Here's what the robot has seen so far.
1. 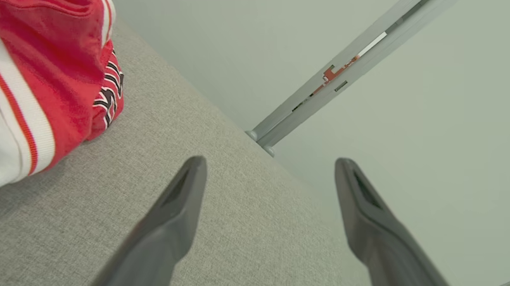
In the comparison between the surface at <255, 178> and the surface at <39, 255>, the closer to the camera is the surface at <39, 255>.
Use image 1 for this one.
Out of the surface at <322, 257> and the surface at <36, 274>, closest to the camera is the surface at <36, 274>.
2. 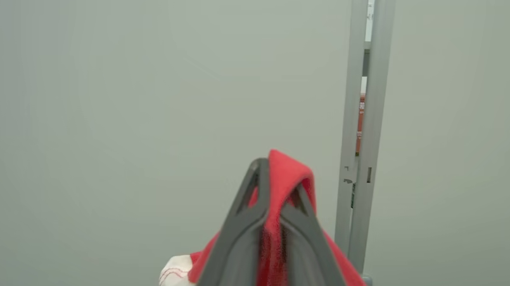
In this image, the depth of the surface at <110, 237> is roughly 67.6 cm.
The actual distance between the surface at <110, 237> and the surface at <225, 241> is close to 70.4 cm.
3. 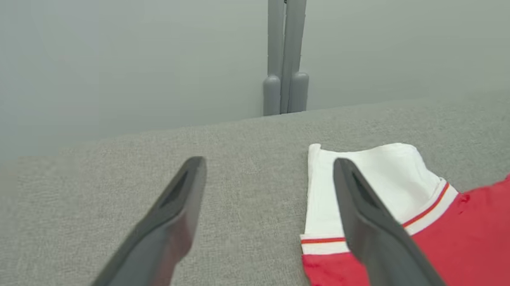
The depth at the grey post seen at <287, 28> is 63.0 cm.
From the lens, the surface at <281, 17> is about 60.9 cm away.
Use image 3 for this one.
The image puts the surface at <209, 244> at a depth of 26.8 cm.
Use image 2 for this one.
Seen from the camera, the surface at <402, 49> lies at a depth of 60.0 cm.
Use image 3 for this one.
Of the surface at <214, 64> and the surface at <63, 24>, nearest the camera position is the surface at <63, 24>.
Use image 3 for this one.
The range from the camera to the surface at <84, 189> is 32.2 cm.
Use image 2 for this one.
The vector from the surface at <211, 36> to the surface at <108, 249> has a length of 51.2 cm.
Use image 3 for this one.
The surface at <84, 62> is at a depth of 58.5 cm.
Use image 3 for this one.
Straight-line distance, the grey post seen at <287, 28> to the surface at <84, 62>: 39.5 cm.
